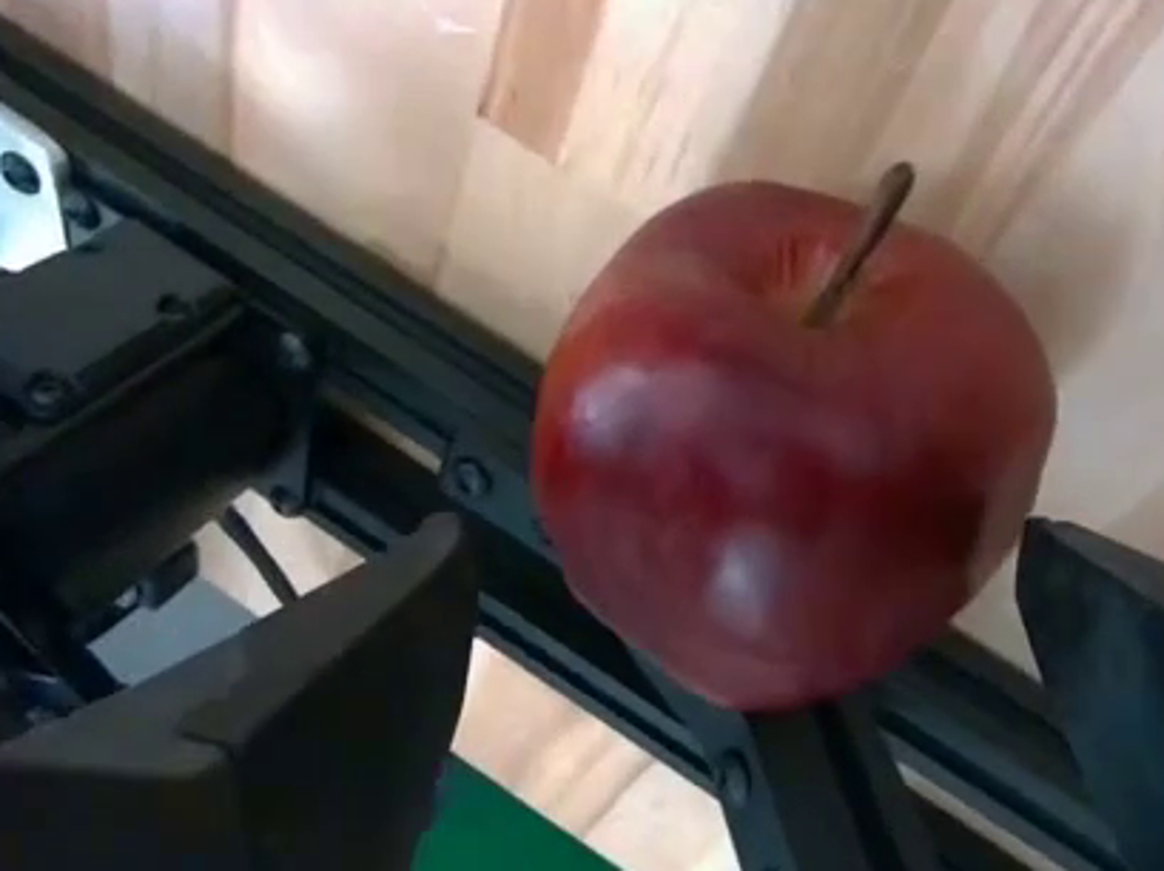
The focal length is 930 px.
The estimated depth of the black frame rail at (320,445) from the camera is 21.0 centimetres.
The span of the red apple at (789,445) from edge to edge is 6.3 centimetres.
